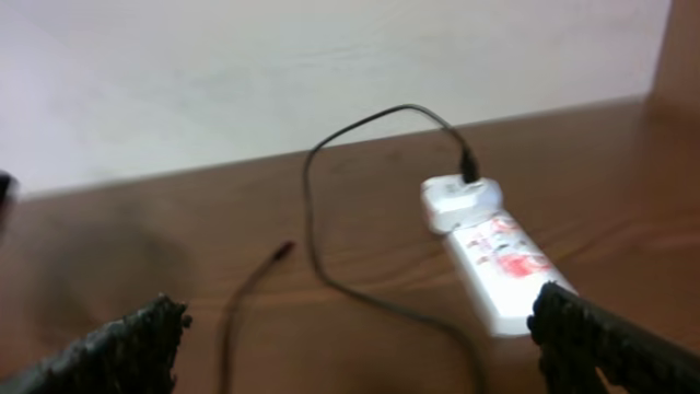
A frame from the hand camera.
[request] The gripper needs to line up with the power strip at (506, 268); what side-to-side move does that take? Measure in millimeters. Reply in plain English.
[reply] Relative to the jaws, the side-to-side position of the power strip at (506, 268) is 128 mm right.
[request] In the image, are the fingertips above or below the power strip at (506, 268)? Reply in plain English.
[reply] In the image, the fingertips are below the power strip at (506, 268).
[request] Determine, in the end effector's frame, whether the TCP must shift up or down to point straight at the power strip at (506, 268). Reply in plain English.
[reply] In the end effector's frame, pointing straight at the power strip at (506, 268) requires the gripper to move down.
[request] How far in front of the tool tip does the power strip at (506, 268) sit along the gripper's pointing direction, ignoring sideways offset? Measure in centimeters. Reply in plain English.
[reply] For the fingertips to be even with the power strip at (506, 268), the arm must advance 16.3 cm.
